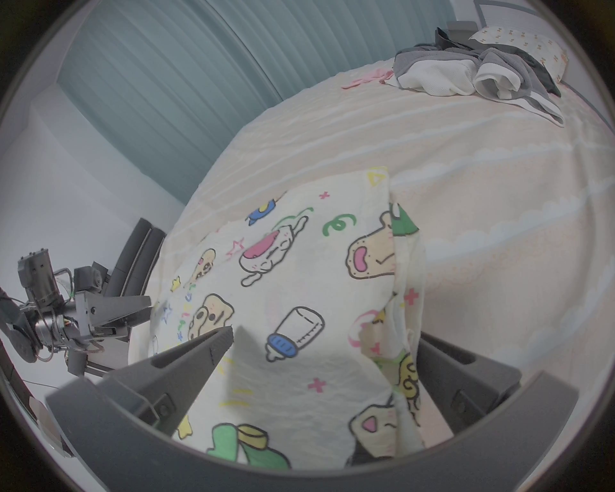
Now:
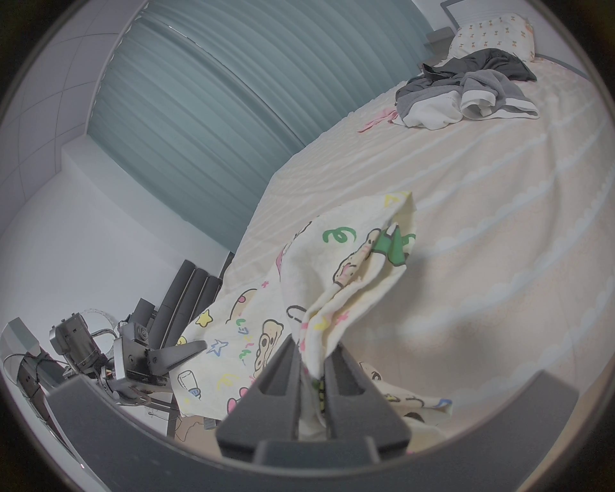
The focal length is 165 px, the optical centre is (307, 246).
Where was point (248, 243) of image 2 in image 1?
[193, 203]
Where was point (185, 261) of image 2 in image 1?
[141, 220]
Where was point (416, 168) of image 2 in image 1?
[404, 129]
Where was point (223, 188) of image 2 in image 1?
[186, 139]
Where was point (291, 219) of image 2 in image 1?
[236, 178]
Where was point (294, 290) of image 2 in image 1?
moved
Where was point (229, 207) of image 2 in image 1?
[192, 161]
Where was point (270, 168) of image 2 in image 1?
[241, 122]
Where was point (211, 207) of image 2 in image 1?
[172, 160]
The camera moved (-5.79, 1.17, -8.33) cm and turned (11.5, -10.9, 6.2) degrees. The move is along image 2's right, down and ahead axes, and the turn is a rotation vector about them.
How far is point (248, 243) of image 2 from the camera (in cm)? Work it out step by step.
Match in image 1: (193, 203)
Lens distortion: too large to triangulate
Depth by eye ~ 65.4 cm
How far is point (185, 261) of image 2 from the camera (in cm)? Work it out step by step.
Match in image 1: (141, 220)
Lens distortion: too large to triangulate
Depth by eye ~ 167.5 cm
